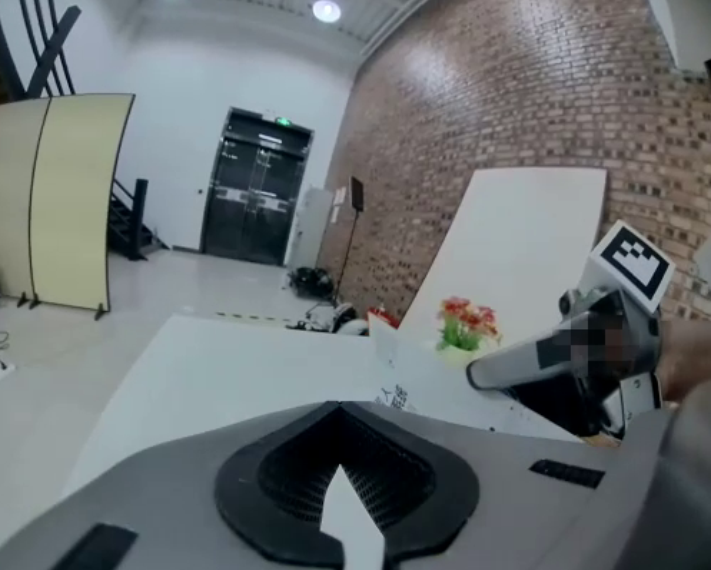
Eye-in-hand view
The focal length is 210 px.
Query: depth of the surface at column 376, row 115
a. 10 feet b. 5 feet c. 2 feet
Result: a
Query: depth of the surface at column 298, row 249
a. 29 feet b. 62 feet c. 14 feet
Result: c
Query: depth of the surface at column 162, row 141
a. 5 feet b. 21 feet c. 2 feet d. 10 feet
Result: d
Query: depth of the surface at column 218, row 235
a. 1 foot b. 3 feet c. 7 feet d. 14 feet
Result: d
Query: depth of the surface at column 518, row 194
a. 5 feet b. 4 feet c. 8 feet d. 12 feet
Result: b
